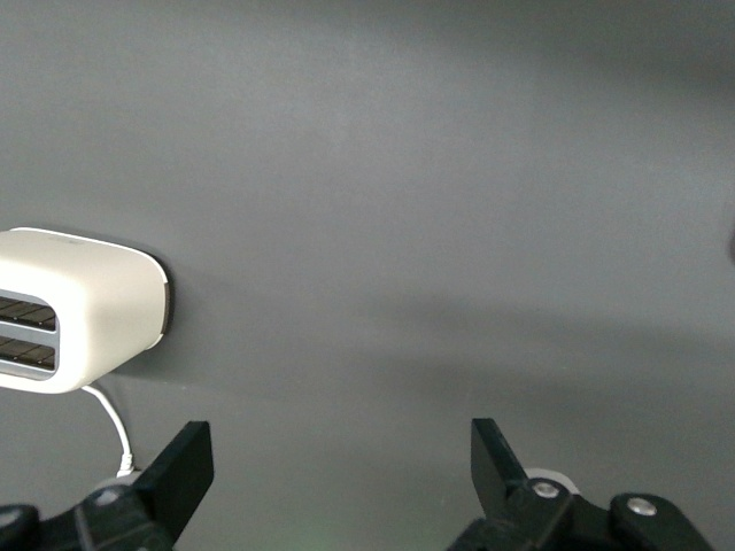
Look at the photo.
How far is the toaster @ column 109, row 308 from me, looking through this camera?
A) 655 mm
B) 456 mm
B
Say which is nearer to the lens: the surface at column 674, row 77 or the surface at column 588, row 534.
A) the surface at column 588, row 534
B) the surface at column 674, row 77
A
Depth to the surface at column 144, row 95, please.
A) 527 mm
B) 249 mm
A
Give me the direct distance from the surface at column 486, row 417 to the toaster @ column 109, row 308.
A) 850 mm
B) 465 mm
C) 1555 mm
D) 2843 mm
B
